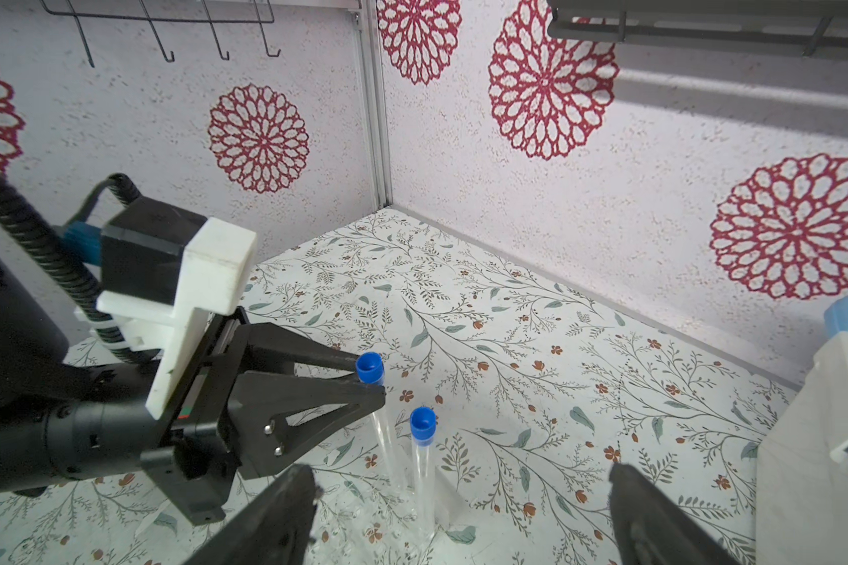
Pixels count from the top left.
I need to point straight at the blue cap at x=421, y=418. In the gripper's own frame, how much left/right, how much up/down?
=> It's 2.3 cm left and 6.6 cm down in the gripper's frame.
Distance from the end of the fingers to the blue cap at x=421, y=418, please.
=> 11.0 cm from the fingertips.
